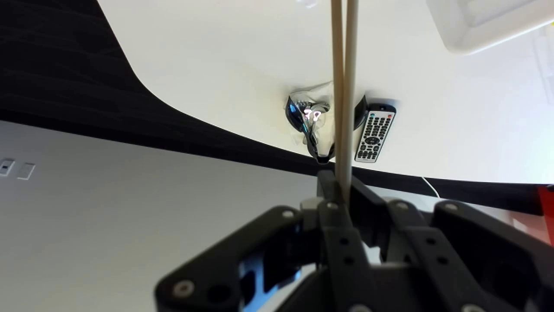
The depth of the spot at pixel x=456, y=161 is 75 cm.
The depth of the spot at pixel x=64, y=281 is 227 cm.
The depth of the spot at pixel x=88, y=104 is 236 cm.
The depth of the spot at pixel x=75, y=164 is 263 cm.
